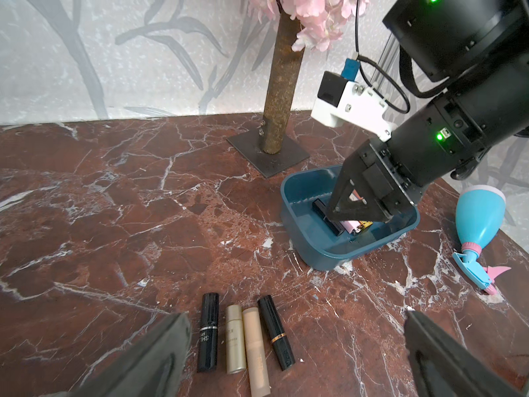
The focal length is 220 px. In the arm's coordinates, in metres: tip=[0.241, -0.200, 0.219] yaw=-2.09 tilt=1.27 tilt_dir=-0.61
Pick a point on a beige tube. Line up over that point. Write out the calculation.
Beige tube: at (235, 346)
Going straight down, the gripper lands at: (244, 390)
Error right in the image: about -0.017 m
Error up in the image: about 0.034 m
Image right, in the arm's axes = (cos(yaw), sin(yaw)) = (cos(-2.09), sin(-2.09)) = (-0.496, -0.868)
Image up, in the arm's axes = (-sin(yaw), cos(yaw)) = (0.868, -0.496)
Move = error right * image right + error up * image up = -0.017 * (-0.496, -0.868) + 0.034 * (0.868, -0.496) = (0.038, -0.002) m
Goal = tip + move = (0.241, -0.200) + (0.038, -0.002) = (0.279, -0.202) m
Length of the move = sqrt(0.038^2 + (-0.002)^2) = 0.038 m
Lined up before moving (within 0.02 m)? 0.038 >= 0.02, so no
